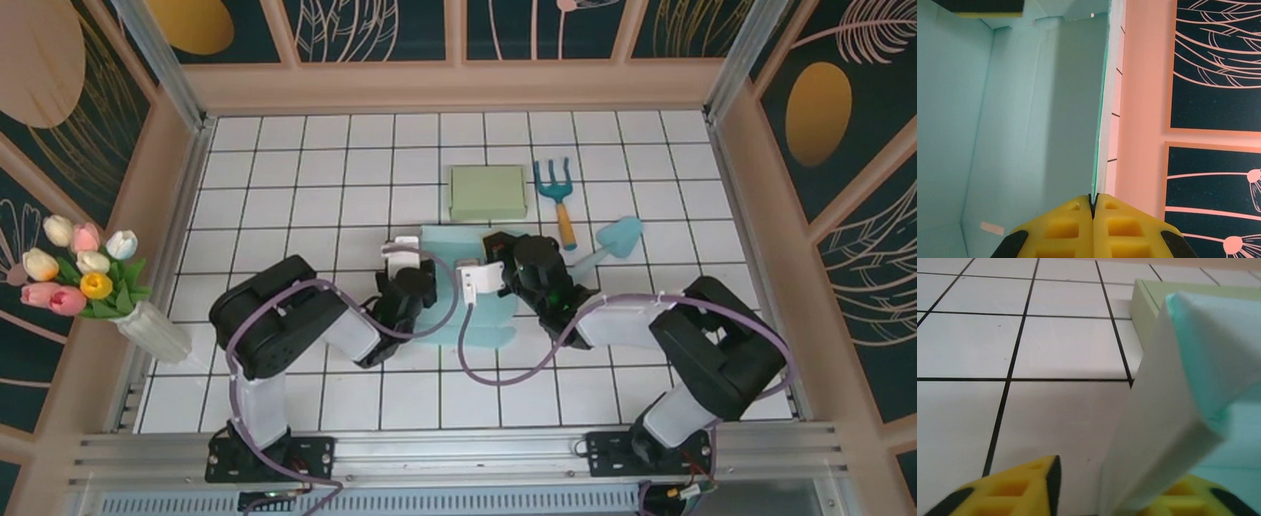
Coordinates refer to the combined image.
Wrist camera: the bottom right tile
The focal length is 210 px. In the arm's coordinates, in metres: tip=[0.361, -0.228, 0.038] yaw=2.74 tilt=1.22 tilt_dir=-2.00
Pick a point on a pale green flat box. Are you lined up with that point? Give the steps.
Pale green flat box: at (1145, 304)
Where the gripper would land if lowered vertically: (1084, 490)
Error right in the image ≈ 0.051 m
Error up in the image ≈ 0.155 m
Image right, in the arm's axes = (cos(yaw), sin(yaw)) = (cos(2.74), sin(2.74)) = (-0.920, 0.391)
Image up, in the arm's axes = (-sin(yaw), cos(yaw)) = (-0.391, -0.920)
Move = error right × image right + error up × image up = 0.051 × (-0.920, 0.391) + 0.155 × (-0.391, -0.920) = (-0.108, -0.123) m
New position = tip + move = (0.361, -0.228) + (-0.108, -0.123) = (0.253, -0.351) m
Length of the move = √((-0.108)² + (-0.123)²) = 0.164 m
Lined up (within 0.02 m)? 0.164 ≥ 0.02, so no
